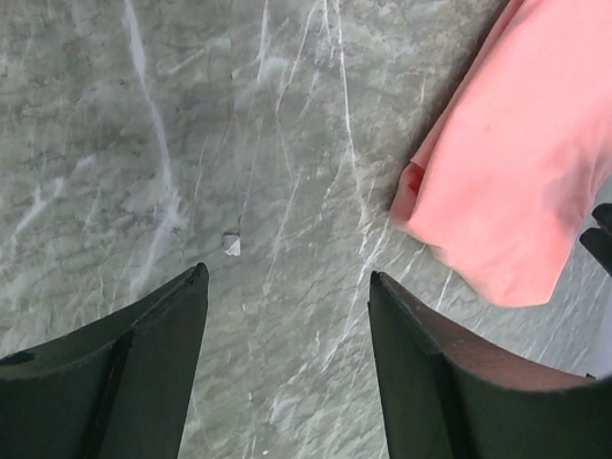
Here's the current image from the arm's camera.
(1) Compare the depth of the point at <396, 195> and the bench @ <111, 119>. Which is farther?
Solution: The point at <396, 195>.
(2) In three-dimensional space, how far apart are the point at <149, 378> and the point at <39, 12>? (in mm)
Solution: ~142 millimetres.
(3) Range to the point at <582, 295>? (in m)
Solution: ~0.592 metres.
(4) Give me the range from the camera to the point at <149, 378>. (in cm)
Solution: ~9.7 centimetres.
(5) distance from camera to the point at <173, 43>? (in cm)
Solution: ~19.1 centimetres.
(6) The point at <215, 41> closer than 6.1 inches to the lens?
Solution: No.
